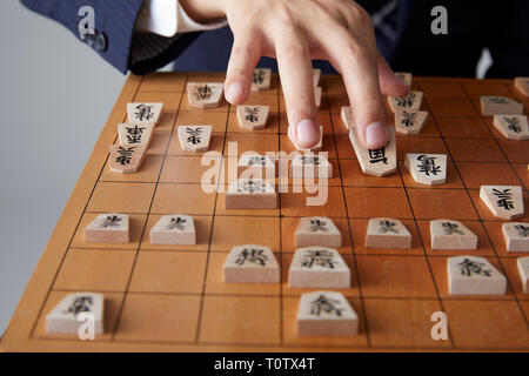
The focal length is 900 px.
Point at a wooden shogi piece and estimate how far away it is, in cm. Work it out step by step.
Location: (326, 315)
Opposite edges: (298, 310), (357, 321)
Size in pixels = sqrt((357 - 298)^2 + (321 - 310)^2) = 60 px
Real size ≈ 2.7 cm
Depth = focal length * real size / size in pixels = 900 * 2.7 / 60 = 40.5 cm
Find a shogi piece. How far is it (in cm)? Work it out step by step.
Location: (319, 269)
Opposite edges: (290, 267), (349, 272)
Size in pixels = sqrt((349 - 290)^2 + (272 - 267)^2) = 59 px
Real size ≈ 2.8 cm
Depth = focal length * real size / size in pixels = 900 * 2.8 / 59 = 42.7 cm
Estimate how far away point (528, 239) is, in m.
0.454
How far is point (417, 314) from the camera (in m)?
0.413
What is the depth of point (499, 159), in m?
0.543
